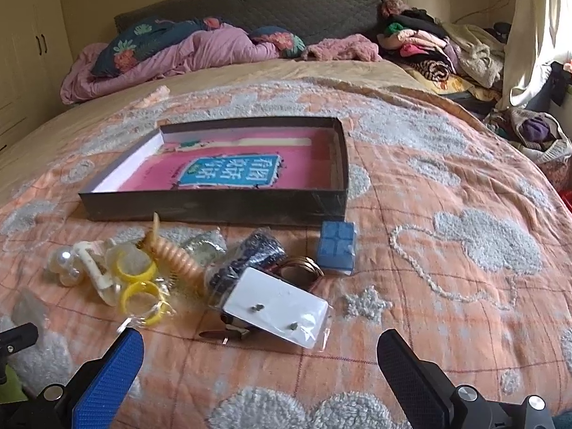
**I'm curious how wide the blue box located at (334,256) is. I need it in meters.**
The blue box located at (334,256): about 0.029 m.

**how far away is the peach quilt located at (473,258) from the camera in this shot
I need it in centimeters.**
It's 21.6 cm away.

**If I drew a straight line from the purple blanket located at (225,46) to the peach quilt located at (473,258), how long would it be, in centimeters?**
It's about 158.4 cm.

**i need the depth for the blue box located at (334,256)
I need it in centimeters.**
Close to 22.1 cm.

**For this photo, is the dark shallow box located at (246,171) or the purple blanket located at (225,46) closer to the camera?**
The dark shallow box, by the look of it.

